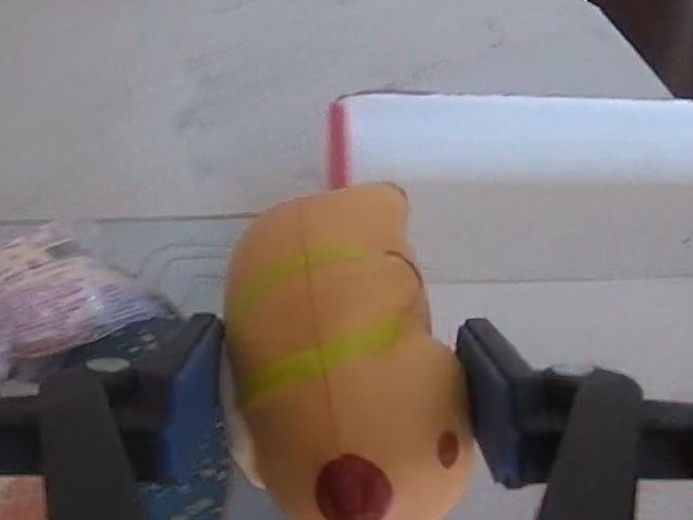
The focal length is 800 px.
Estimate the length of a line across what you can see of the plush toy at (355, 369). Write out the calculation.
Physical size ≈ 3.6 cm
Opposite edges: (234, 389), (453, 354)
Apparent size = √((453 - 234)² + (389 - 354)²) = 222 px
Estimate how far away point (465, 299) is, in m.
0.381
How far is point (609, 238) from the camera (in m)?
0.376
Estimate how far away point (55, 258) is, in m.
0.350
